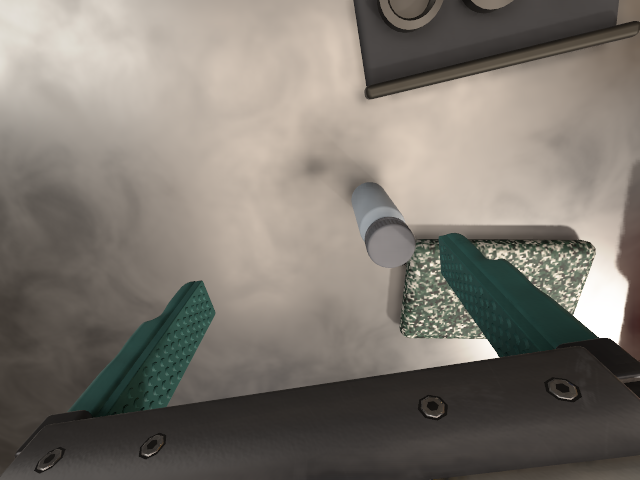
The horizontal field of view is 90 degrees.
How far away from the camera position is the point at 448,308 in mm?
255

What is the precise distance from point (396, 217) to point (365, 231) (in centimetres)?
1.8

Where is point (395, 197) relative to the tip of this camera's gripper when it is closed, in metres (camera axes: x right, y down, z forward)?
(0.056, -0.049, 0.087)

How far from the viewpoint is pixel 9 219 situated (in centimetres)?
25.0

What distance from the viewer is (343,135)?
222 millimetres

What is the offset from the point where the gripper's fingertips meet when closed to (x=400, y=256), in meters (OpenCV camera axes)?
(0.040, -0.009, 0.006)

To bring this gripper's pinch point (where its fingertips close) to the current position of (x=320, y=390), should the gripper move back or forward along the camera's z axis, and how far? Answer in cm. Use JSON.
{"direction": "back", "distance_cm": 9.0}

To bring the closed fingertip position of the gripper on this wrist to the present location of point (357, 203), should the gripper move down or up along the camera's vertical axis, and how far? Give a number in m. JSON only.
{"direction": "up", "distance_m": 0.041}

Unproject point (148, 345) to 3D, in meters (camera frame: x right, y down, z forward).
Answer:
(-0.060, 0.037, 0.111)

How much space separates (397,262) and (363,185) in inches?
3.32

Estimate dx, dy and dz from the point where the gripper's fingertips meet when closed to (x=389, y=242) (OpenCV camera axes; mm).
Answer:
(33, -16, 4)

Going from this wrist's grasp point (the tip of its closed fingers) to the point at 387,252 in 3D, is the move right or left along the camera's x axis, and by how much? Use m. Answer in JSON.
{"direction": "right", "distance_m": 0.033}

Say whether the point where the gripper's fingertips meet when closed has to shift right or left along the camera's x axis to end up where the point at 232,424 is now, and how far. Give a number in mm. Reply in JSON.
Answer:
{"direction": "left", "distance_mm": 16}

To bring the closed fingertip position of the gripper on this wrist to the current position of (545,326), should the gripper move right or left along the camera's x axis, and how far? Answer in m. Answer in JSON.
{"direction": "right", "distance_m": 0.056}

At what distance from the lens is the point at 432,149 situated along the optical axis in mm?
225

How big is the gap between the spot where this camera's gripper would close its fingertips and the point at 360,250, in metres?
0.109

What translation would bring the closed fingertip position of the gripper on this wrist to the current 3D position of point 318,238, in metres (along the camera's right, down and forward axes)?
(-0.002, -0.019, 0.101)

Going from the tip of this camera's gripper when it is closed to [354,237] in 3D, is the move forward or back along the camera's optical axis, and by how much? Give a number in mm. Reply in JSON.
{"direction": "forward", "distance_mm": 100}

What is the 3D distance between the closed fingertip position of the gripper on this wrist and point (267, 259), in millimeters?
117
